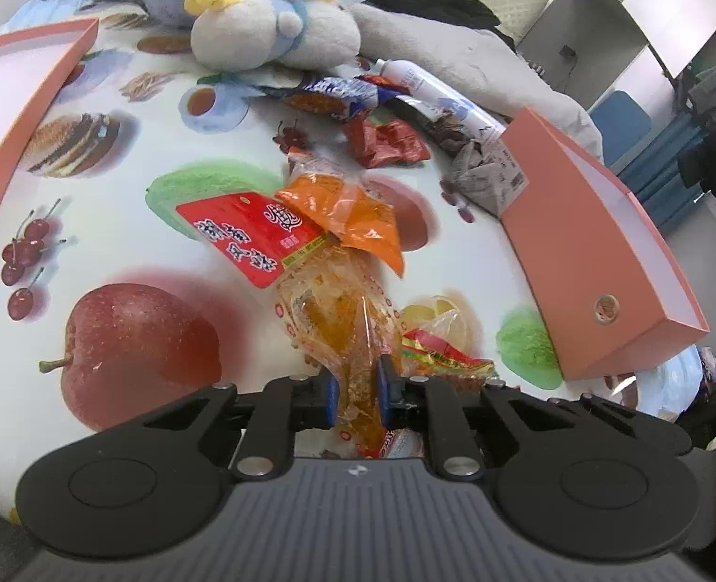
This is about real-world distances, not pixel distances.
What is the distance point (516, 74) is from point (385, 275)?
725 millimetres

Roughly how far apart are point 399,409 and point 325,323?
0.066 m

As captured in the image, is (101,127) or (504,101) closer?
(101,127)

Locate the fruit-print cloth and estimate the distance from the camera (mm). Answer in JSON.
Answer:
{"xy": [126, 174], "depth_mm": 198}

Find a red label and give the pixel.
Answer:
[252,234]

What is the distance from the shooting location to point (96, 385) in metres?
0.120

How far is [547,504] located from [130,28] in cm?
57.6

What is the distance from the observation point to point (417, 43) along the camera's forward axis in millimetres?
484

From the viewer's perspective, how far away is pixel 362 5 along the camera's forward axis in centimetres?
43.9

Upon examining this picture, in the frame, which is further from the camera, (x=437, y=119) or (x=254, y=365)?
(x=437, y=119)

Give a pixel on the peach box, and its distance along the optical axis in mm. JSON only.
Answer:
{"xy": [607, 276], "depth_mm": 251}

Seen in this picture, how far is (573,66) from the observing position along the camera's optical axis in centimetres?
157.8

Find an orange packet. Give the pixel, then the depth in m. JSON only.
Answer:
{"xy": [355, 216], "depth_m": 0.225}

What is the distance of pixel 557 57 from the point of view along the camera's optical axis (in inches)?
63.44

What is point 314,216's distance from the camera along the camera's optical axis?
201 mm

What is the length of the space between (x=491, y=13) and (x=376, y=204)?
0.932 meters

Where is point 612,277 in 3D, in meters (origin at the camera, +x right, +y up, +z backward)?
(0.222, 0.010, -0.245)

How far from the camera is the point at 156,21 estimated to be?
32.4 cm

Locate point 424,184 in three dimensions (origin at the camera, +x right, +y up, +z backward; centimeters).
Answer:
(7.1, 11.4, -35.6)

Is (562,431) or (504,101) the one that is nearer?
(562,431)

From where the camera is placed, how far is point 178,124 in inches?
9.66
